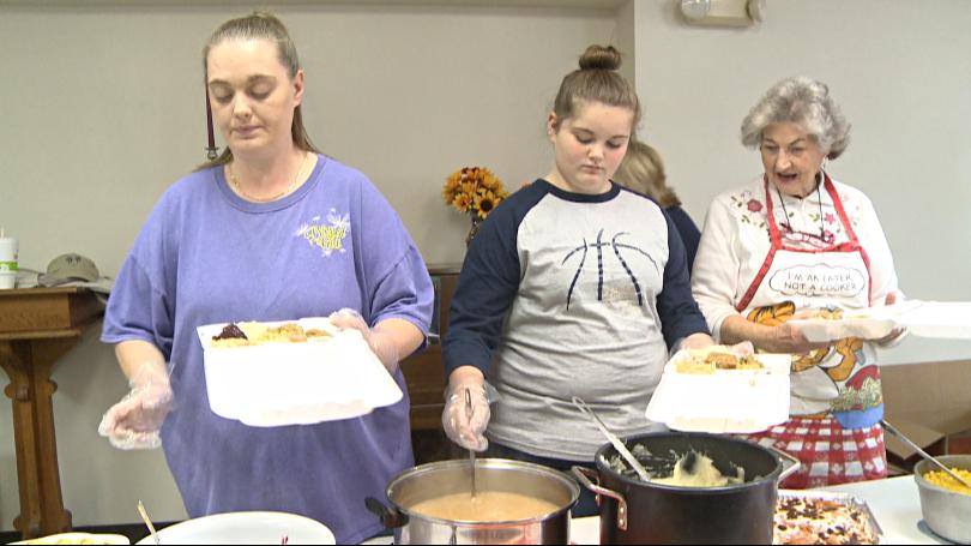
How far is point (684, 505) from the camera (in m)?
1.001
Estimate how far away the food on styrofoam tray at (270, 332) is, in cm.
123.3
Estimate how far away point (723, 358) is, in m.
1.424
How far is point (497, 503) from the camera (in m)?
1.202
